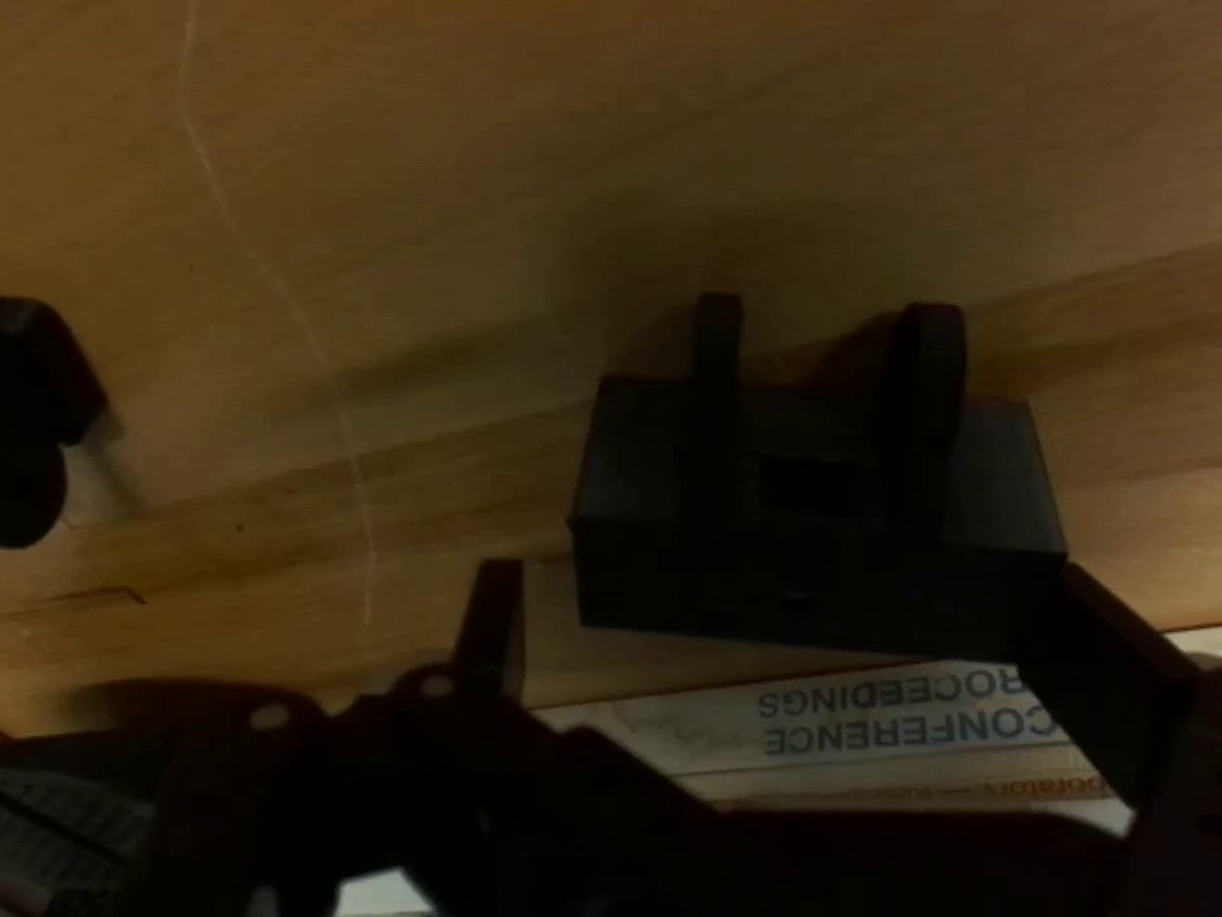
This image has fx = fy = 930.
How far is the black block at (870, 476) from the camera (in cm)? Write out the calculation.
Real span ≈ 7.4 cm
Edges: (583, 454), (1051, 490)
Apparent span = √((1051 - 583)² + (490 - 454)²) = 469 px
Depth = focal length · real span / apparent span = 930 · 7.4 / 469 = 14.7 cm
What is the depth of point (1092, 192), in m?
0.133
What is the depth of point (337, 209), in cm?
15.3
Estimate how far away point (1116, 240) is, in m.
0.138
